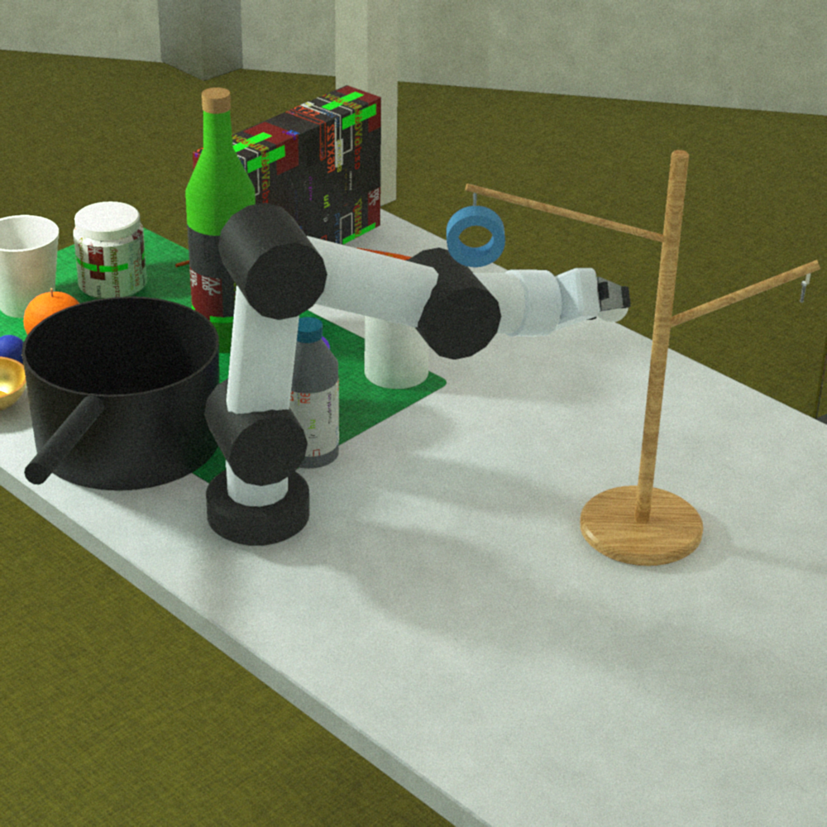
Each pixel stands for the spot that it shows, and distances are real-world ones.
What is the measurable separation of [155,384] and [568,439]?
0.457 metres

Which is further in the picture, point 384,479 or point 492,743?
point 384,479

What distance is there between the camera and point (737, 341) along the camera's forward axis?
3893 mm

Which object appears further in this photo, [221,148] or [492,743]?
[221,148]

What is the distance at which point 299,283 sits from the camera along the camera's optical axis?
1648mm

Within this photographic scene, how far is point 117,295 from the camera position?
2176 mm

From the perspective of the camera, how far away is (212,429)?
1768 mm

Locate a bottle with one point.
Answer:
[316, 394]

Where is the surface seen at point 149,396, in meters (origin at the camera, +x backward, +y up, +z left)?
(-1.801, 0.017, 0.260)

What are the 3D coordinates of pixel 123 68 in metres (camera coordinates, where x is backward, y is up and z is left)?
(-5.094, 0.961, 0.806)

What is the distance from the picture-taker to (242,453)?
5.649 ft

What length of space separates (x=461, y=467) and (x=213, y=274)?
1.204 feet

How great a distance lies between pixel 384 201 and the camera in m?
4.399

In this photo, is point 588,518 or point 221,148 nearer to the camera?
point 588,518

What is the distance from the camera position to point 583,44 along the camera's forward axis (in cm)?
490.8

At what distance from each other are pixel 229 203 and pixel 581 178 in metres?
2.664

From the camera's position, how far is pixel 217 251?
2015 mm

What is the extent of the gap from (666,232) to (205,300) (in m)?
0.624
